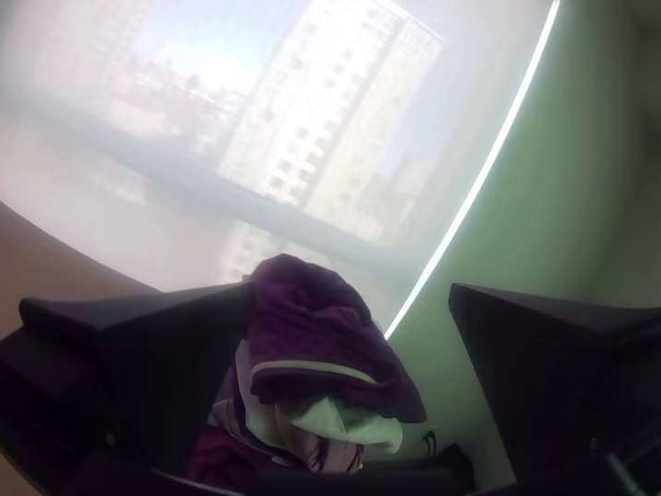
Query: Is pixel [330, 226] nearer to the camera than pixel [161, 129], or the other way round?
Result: Pixel [161, 129]
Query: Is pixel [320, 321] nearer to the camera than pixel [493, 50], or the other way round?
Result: Pixel [320, 321]
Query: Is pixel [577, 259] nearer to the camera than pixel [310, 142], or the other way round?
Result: Pixel [310, 142]
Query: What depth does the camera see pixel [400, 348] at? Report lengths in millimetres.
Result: 901 millimeters
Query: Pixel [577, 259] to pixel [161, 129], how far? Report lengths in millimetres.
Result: 1409 millimeters
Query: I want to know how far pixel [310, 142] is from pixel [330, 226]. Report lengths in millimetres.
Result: 189 millimeters
